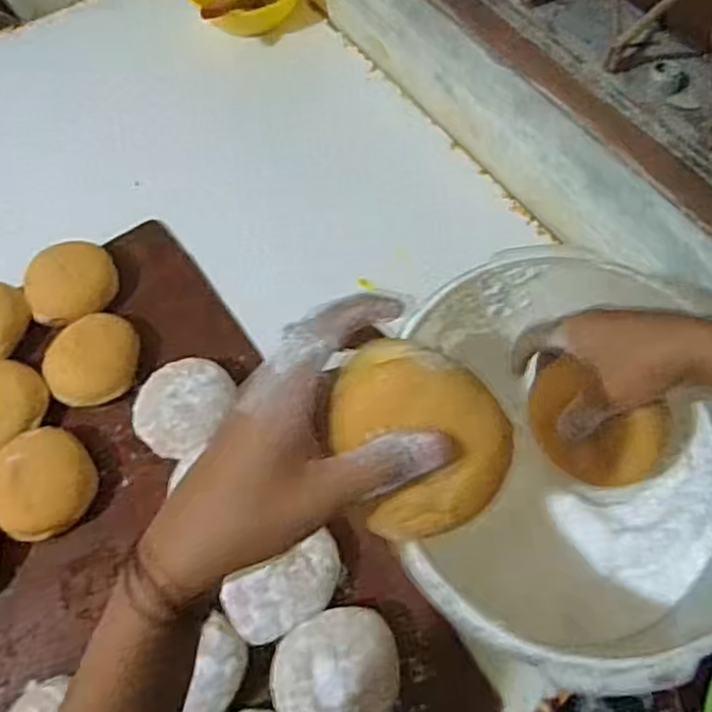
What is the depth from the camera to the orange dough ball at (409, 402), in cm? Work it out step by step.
Opposite edges: (400, 339), (400, 542)
Real span across the line of sight: about 9.1 cm
Span in pixels = 542 - 339 = 203 px
Focal length: about 690 px
Depth = focal length * real span / span in pixels = 690 * 9.1 / 203 = 30.9 cm
